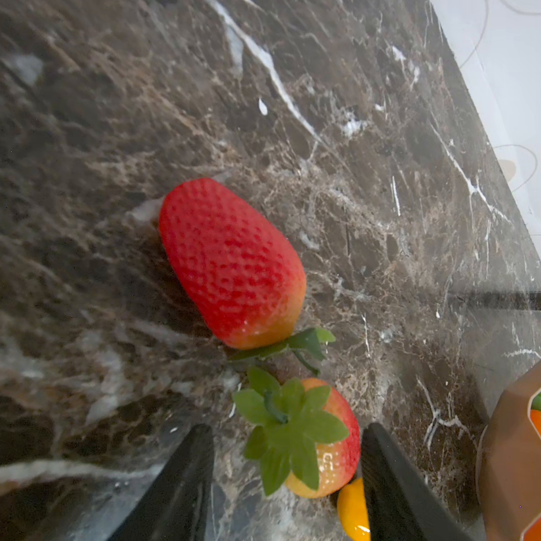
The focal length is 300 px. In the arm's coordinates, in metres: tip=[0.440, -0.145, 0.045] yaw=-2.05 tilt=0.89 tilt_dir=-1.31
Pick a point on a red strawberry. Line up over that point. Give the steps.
Red strawberry: pixel (233, 260)
Where the gripper would land: (225, 414)
Error right in the image ≈ -0.014 m (as if seen from straight overhead; perspective puts the point's pixel right of the landing spot)
Error up in the image ≈ 0.053 m
Image right, in the arm's axes = (cos(yaw), sin(yaw)) = (cos(-2.05), sin(-2.05)) = (-0.461, -0.887)
Image up, in the arm's axes = (-sin(yaw), cos(yaw)) = (0.887, -0.461)
Move = error right × image right + error up × image up = -0.014 × (-0.461, -0.887) + 0.053 × (0.887, -0.461) = (0.053, -0.012) m
Goal = tip + move = (0.440, -0.145) + (0.053, -0.012) = (0.493, -0.157) m
Length of the move = √(0.053² + (-0.012)²) = 0.054 m
Already lined up (within 0.02 m)? 0.054 ≥ 0.02, so no
